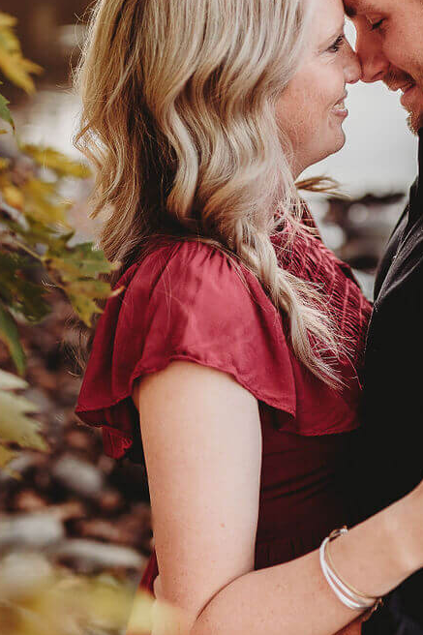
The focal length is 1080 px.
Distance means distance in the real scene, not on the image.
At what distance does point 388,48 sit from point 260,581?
927mm

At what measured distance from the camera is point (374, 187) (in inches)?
403

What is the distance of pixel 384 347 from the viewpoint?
1.77 metres

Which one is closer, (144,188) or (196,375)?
(196,375)

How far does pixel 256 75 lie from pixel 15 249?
1.60 ft

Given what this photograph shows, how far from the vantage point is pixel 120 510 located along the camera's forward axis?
488 centimetres

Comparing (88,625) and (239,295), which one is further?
(239,295)

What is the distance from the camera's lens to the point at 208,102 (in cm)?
179

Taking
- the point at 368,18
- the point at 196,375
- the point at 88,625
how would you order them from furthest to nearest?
the point at 368,18, the point at 196,375, the point at 88,625

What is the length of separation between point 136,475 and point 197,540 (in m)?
3.40

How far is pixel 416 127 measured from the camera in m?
2.01

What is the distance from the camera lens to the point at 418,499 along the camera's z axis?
1498 mm

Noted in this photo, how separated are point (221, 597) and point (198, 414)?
27 cm

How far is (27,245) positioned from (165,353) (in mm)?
254

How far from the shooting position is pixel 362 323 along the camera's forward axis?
2.00 metres

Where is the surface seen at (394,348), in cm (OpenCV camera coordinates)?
(30, 5, 175)

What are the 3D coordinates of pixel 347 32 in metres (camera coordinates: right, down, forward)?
(0.25, -0.53, 1.98)

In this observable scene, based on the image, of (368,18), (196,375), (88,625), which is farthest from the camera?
(368,18)

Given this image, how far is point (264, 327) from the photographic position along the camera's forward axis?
1693 mm

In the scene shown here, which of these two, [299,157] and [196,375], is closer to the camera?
[196,375]

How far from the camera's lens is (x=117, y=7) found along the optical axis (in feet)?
6.11

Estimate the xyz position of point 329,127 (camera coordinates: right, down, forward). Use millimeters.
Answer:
(212, -341, 1914)

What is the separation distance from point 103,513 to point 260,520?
10.2 ft
